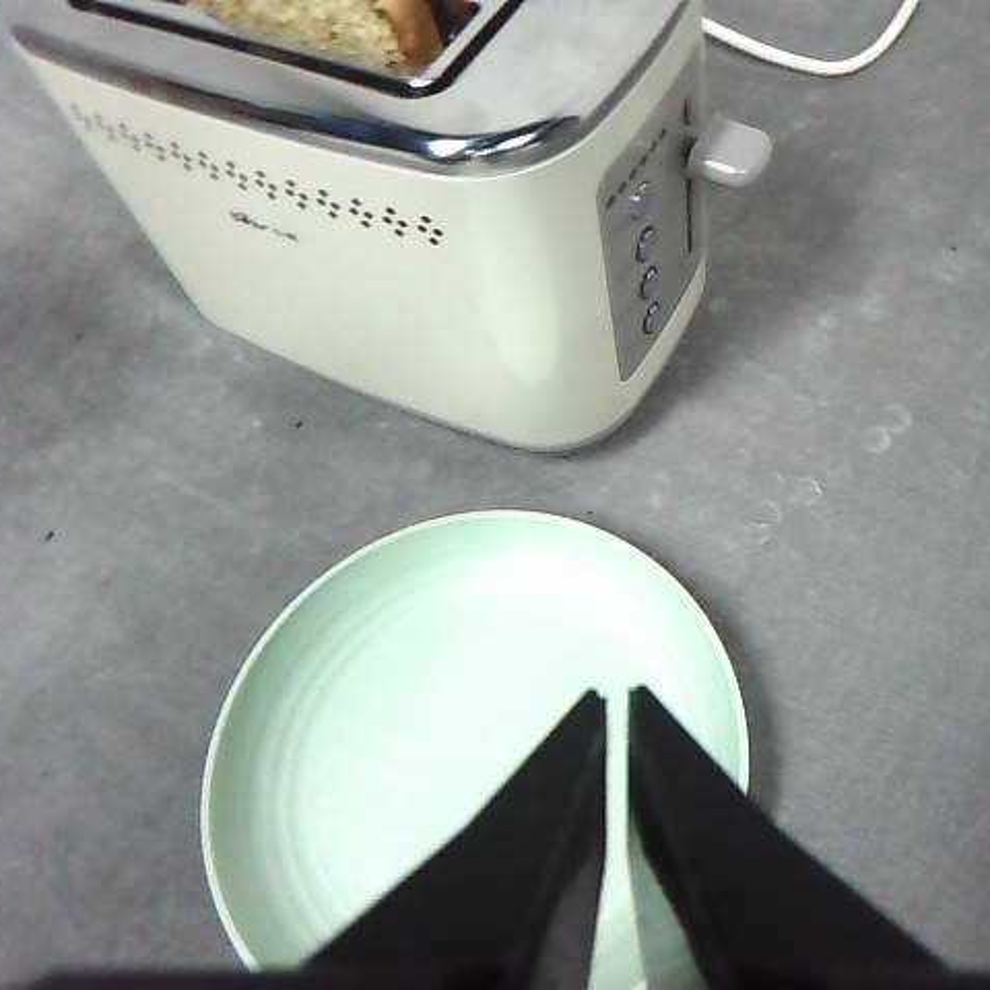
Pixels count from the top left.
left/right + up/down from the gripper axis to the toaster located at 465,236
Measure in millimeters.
It's 49 millimeters to the left and 40 millimeters up.
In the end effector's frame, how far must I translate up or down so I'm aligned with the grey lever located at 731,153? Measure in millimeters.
Move the gripper 64 millimeters up.
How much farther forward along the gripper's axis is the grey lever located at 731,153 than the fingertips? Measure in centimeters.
About 27.0 centimeters.
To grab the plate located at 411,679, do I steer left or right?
That's left.
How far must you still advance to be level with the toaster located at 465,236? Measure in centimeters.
It's 21.3 centimeters.
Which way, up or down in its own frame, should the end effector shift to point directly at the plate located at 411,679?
In the gripper frame, the vertical direction toward the plate located at 411,679 is down.
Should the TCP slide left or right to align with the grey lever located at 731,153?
Easy: right.
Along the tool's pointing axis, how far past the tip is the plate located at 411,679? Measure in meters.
0.224 meters ahead.
